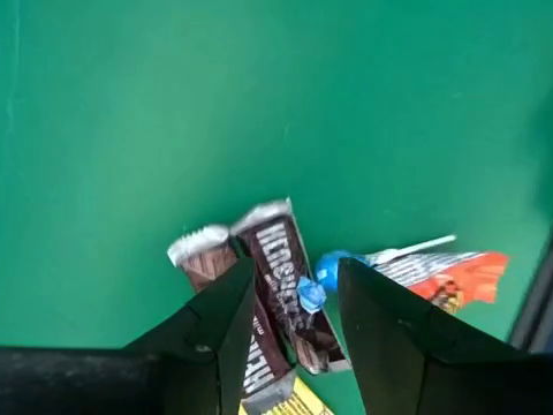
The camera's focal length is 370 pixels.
| the surface at (472, 140) minus the surface at (144, 74) depth | 30 millimeters. |
| the surface at (506, 289) minus the surface at (55, 103) depth | 41 millimeters. |
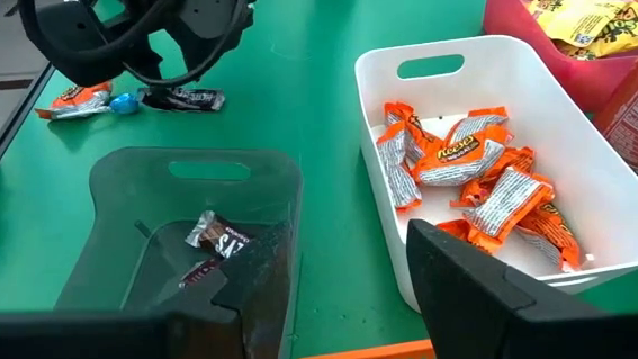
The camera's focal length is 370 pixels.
| the surface at (9, 159) minus the surface at (311, 285) depth | 88 millimeters. |
| the surface at (389, 128) minus the surface at (456, 222) depth | 55 millimeters. |
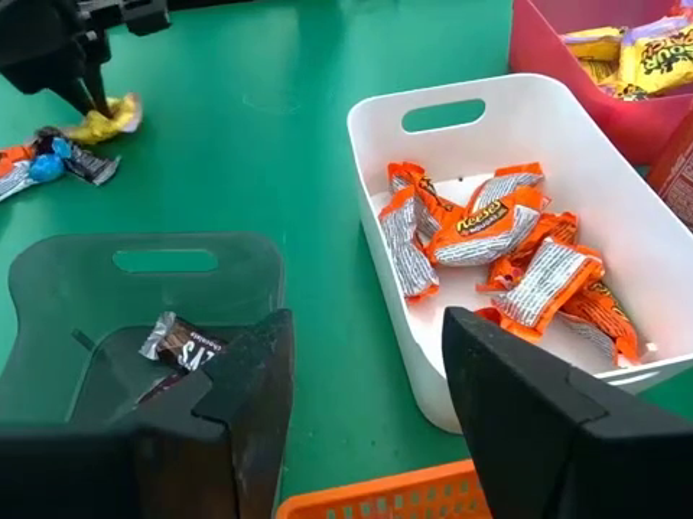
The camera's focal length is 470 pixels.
| the surface at (228, 25) minus the white tray at (670, 274) depth | 290 millimeters. |
| the surface at (508, 322) minus the surface at (592, 394) depth | 189 millimeters. |
